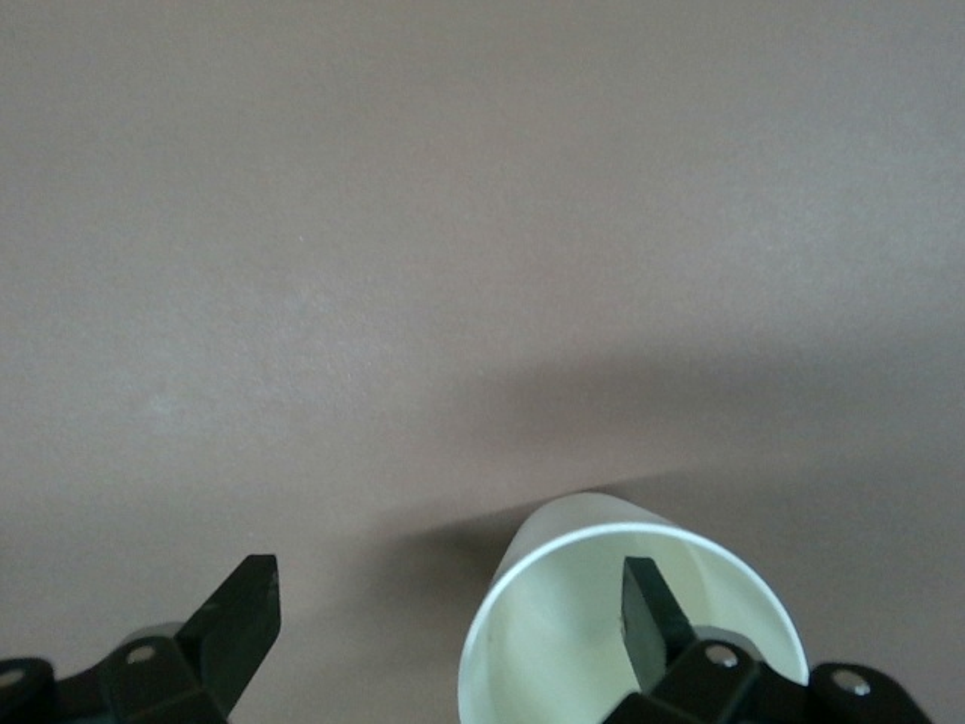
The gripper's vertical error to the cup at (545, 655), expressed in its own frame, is 4.0 cm down.
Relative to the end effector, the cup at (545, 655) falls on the right.
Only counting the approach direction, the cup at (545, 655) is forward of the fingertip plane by 3.3 cm.
